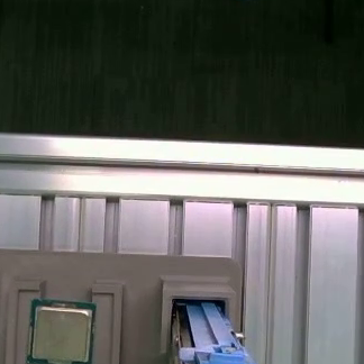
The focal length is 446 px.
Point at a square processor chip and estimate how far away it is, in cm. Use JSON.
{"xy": [61, 335], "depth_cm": 24.9}
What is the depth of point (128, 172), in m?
0.276
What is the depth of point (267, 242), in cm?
27.7
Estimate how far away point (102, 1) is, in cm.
110.0
